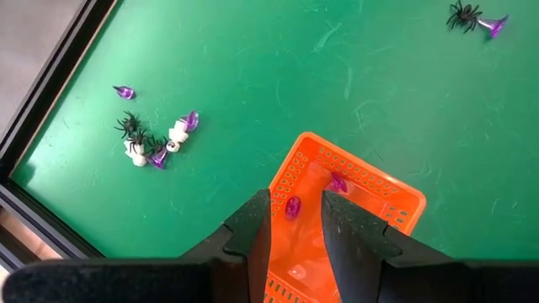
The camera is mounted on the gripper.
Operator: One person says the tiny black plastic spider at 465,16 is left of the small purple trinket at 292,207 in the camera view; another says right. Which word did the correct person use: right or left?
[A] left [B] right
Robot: B
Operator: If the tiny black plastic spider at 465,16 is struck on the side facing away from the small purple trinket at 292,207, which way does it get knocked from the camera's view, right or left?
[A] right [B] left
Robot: B
